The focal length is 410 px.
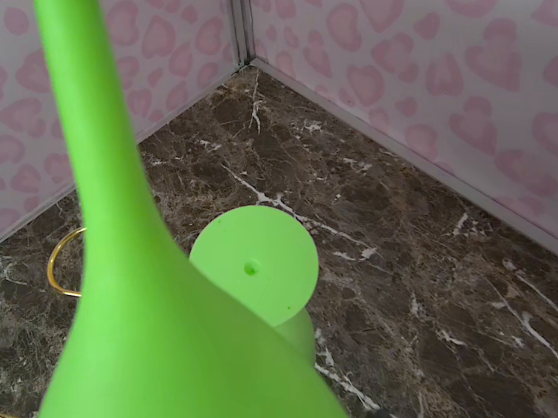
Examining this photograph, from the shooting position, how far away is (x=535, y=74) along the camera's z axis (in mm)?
503

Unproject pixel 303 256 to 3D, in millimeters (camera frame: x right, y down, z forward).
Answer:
(12, 26, 237)

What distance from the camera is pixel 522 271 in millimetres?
561

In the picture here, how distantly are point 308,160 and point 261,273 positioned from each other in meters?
0.462

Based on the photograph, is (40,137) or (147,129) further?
(147,129)

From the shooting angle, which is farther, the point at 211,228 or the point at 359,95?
the point at 359,95

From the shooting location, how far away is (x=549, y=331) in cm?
52.0

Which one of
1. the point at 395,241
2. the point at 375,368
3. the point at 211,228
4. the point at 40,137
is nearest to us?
the point at 211,228

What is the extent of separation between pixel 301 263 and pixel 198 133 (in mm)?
542

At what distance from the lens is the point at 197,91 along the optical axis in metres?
0.853

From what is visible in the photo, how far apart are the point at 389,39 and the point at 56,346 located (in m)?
0.622

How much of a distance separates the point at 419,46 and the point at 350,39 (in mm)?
117

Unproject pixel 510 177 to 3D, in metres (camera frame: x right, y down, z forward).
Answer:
(0.301, -0.040, 0.603)

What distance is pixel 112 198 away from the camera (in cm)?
4.9

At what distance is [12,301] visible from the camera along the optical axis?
0.561 meters

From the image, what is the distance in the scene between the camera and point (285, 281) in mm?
230

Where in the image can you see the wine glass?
(165, 405)

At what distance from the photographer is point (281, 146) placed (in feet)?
2.294
